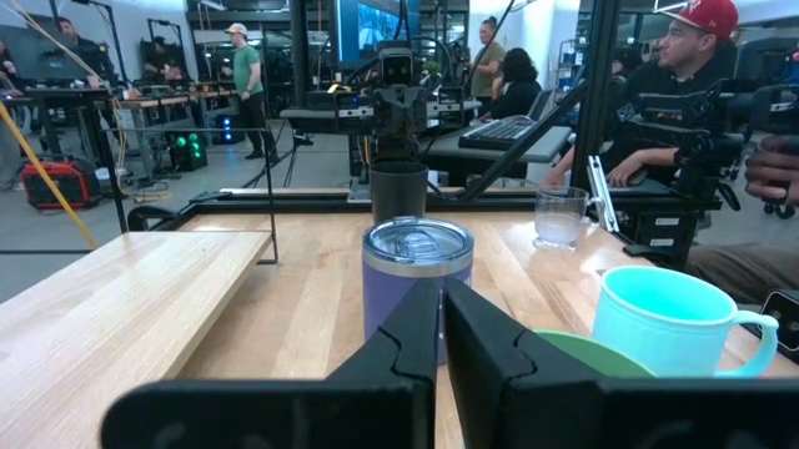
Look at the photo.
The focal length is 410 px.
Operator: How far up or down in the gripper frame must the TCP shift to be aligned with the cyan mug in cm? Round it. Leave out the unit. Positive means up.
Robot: -10
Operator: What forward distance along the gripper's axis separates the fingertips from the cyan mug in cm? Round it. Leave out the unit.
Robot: 14
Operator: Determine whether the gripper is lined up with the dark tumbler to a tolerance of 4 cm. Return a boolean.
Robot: False
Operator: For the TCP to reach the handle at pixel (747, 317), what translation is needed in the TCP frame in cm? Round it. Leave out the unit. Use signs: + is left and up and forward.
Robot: -24, -10, 15
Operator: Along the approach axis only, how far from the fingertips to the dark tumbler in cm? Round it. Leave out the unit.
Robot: 38
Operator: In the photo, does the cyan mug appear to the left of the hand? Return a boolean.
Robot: False
